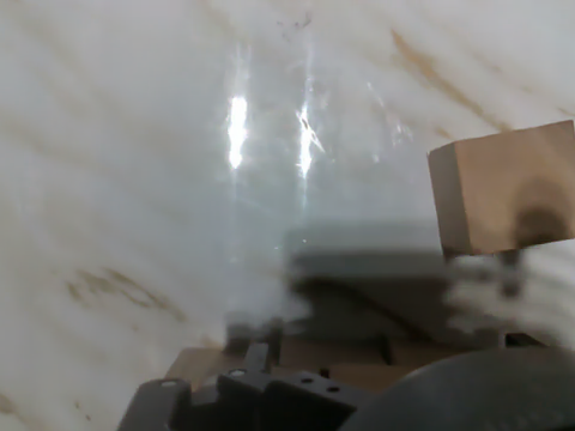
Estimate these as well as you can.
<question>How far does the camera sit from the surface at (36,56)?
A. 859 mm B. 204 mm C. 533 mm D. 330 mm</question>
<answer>D</answer>
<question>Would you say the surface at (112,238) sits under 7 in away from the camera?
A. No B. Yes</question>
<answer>A</answer>
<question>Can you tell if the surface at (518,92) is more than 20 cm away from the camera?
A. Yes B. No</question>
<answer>A</answer>
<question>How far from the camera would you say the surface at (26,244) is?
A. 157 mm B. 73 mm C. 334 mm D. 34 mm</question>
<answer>C</answer>
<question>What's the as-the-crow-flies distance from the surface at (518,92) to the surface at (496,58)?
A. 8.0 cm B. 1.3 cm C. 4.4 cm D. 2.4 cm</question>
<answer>D</answer>
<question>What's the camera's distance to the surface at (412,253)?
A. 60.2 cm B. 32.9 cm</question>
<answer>B</answer>
